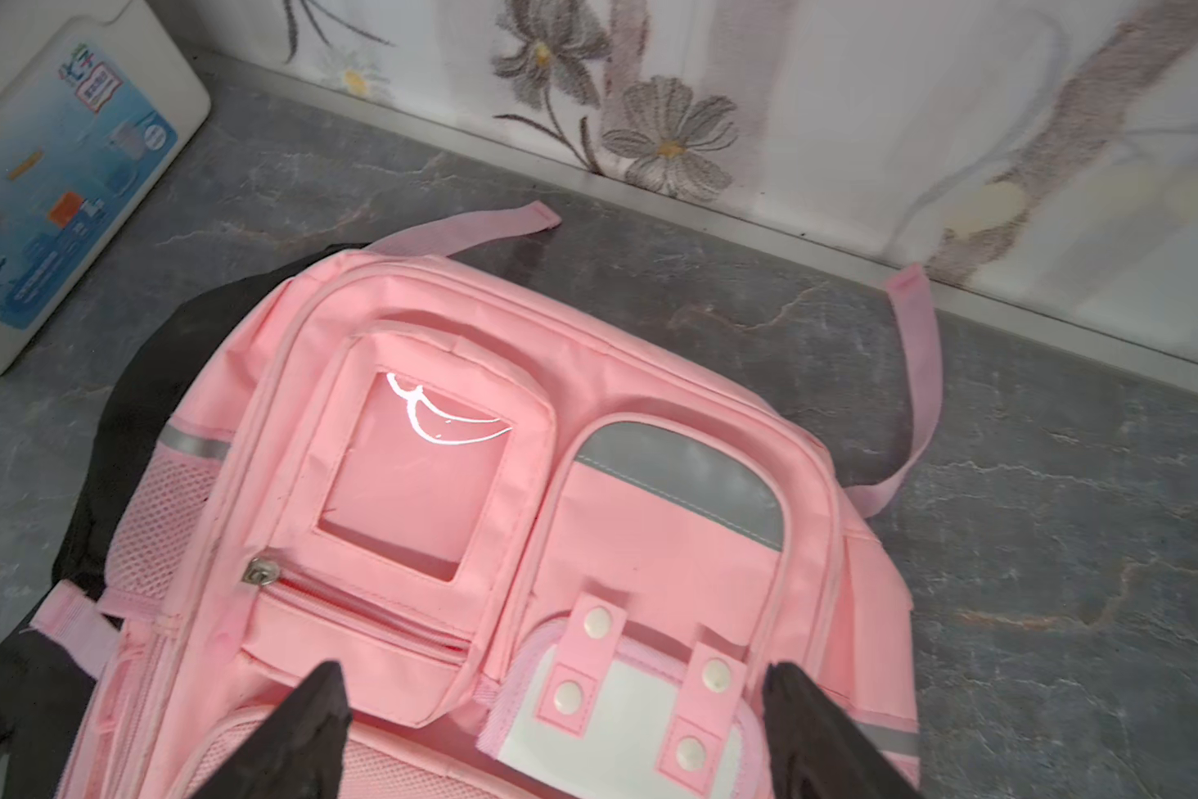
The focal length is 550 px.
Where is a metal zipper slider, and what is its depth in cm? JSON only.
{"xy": [260, 573], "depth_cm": 24.5}
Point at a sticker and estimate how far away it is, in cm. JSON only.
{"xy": [9, 215], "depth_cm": 36.6}
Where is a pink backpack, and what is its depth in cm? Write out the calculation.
Location: (457, 494)
Edge pixels: (113, 544), (878, 544)
Size in the image = 878 - 113 = 765 px
Physical size ≈ 37.3 cm
Distance = focal length × physical size / size in the image = 550 × 37.3 / 765 = 26.8 cm
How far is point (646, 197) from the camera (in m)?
0.440
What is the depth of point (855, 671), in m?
0.267
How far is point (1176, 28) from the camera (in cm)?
24.4
